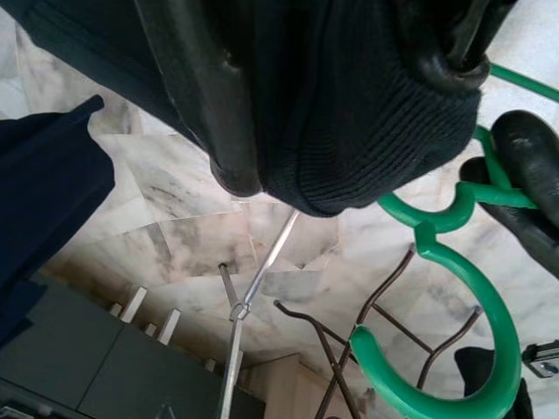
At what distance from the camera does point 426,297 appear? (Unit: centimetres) approximately 127 cm
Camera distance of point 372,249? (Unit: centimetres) approximately 116 cm
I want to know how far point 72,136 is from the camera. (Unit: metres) approximately 0.88 m
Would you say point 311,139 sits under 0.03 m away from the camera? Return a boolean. false
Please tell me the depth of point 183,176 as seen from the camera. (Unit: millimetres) approximately 1088 mm
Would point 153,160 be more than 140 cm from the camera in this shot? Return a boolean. false
